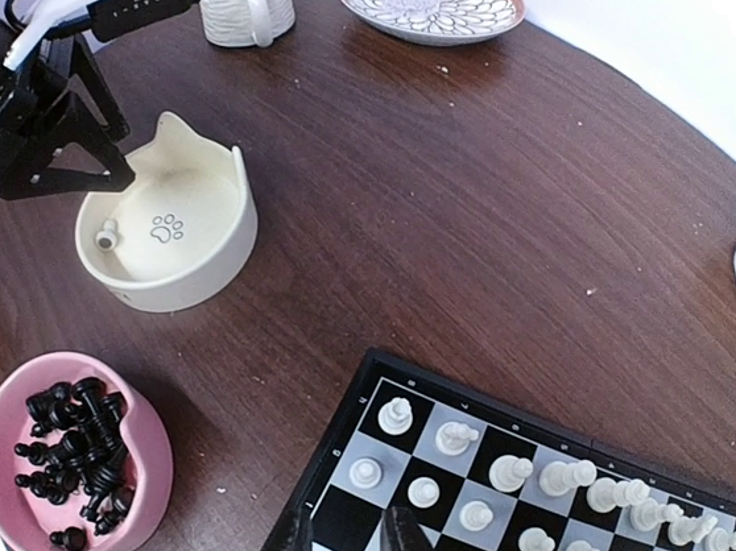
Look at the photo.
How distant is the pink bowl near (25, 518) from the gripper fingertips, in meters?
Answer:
0.240
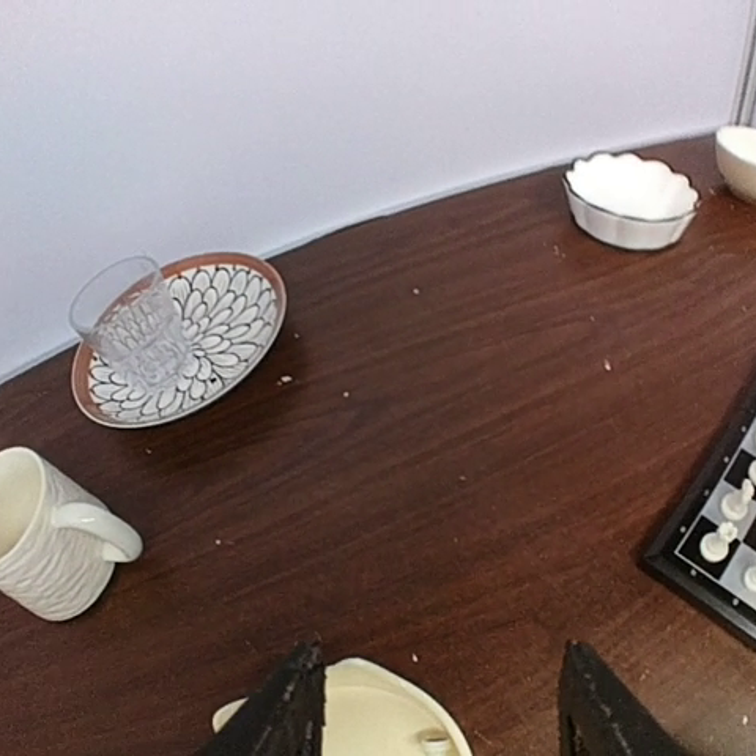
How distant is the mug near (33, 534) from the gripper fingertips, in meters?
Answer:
0.288
